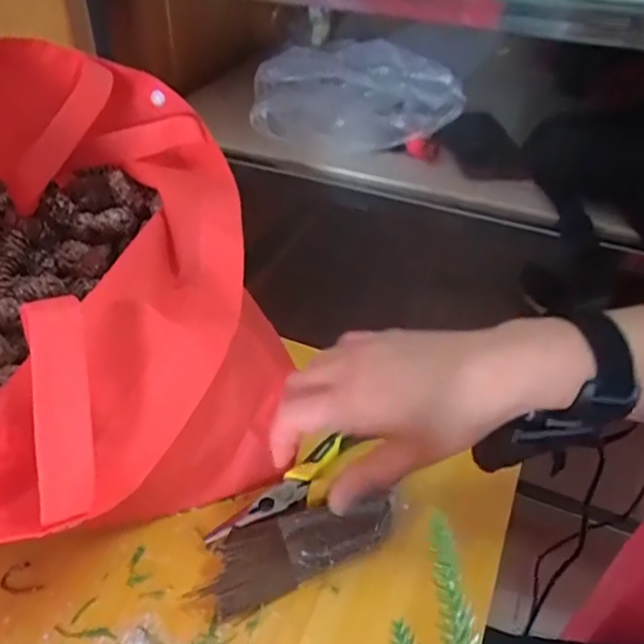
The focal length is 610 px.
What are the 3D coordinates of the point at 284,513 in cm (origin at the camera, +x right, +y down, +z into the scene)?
(-2.4, 12.2, 38.9)

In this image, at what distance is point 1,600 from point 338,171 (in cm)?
52.4

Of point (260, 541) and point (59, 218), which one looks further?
point (59, 218)

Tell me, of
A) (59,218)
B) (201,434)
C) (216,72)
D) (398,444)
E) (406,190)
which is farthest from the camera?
(216,72)

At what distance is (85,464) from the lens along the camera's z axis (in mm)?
270

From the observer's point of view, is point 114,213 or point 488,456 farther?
point 114,213

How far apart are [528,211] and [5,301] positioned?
487 mm

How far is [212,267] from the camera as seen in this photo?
0.388m

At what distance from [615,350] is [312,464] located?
0.206 meters

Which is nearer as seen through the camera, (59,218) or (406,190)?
(59,218)

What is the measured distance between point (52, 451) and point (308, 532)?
0.168 meters

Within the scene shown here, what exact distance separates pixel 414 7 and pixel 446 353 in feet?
1.418

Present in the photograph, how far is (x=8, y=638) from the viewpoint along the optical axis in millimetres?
337

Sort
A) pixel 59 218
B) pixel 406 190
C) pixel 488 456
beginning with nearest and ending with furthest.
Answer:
1. pixel 488 456
2. pixel 59 218
3. pixel 406 190

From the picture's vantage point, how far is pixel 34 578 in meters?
0.363

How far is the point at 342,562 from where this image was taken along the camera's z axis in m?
0.369

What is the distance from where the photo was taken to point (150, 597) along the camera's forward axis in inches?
14.10

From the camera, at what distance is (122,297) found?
324 millimetres

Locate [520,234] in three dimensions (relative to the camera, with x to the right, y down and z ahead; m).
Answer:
(0.205, -0.091, 0.629)

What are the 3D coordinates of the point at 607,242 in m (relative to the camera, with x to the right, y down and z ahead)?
(0.282, -0.078, 0.603)

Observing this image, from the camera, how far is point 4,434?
0.920 feet

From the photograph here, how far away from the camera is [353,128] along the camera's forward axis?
0.713 m

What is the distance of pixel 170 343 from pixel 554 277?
1.668ft
